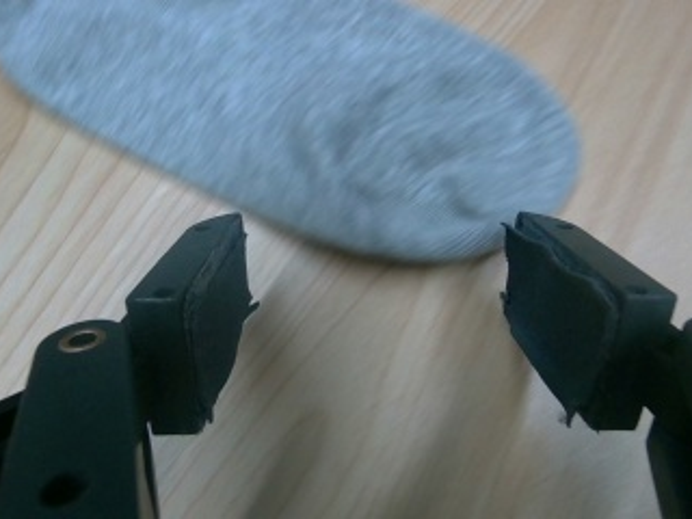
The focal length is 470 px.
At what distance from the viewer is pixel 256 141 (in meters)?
0.128

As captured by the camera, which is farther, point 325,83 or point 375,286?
point 325,83

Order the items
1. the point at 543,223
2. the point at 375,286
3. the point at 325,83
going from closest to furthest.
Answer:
the point at 543,223
the point at 375,286
the point at 325,83

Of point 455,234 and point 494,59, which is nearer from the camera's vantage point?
point 455,234

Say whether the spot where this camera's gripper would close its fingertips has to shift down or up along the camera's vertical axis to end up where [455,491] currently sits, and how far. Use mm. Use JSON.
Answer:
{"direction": "down", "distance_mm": 44}

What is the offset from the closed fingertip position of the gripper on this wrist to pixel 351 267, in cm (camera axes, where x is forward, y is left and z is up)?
(0.2, 0.9, 0.0)

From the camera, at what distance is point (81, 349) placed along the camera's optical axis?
0.214 ft

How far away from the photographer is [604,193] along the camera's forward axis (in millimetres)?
119

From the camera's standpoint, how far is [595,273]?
7.2 cm

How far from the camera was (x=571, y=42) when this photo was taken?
14.0 cm

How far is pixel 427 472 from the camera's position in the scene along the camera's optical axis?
0.095 meters

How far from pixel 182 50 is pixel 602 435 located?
0.150 metres

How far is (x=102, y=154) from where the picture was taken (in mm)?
128

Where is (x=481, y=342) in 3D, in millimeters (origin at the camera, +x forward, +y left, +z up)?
(105, -30, -19)

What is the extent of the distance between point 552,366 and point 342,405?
4.3cm

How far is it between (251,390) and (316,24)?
11.1cm

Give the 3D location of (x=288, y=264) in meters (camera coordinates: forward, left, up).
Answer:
(0.114, 0.014, -0.001)

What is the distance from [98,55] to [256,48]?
48 millimetres

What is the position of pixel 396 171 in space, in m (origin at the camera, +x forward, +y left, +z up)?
(0.123, -0.013, 0.023)

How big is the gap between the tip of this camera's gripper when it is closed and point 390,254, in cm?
0.4

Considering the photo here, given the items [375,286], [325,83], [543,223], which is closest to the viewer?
[543,223]

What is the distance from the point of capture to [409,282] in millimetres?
111

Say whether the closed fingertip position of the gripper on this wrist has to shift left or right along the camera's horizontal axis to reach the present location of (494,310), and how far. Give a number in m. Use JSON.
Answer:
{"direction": "right", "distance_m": 0.024}

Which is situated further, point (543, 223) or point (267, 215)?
point (267, 215)

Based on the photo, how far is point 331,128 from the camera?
5.10 inches

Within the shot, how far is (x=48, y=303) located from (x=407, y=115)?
0.103 metres
